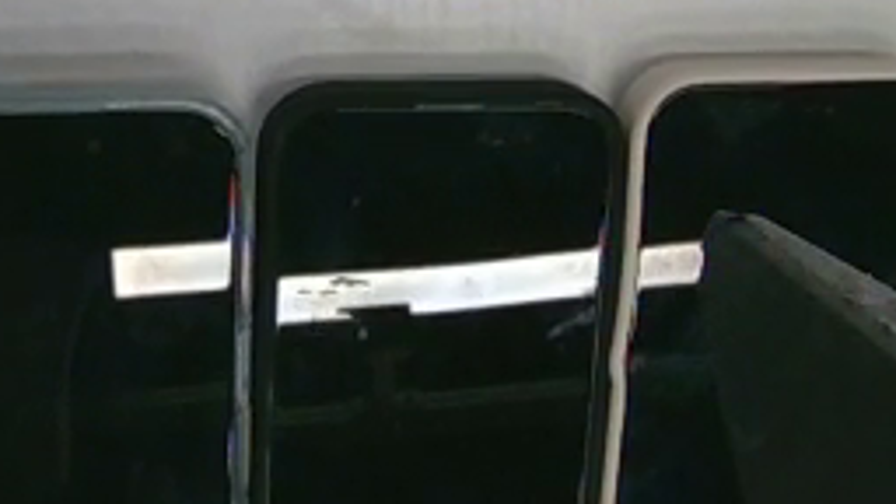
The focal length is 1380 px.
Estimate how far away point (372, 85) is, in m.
0.271
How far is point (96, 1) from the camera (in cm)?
26.4
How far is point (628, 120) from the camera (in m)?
0.282
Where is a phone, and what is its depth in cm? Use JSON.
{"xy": [432, 295], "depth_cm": 28.0}
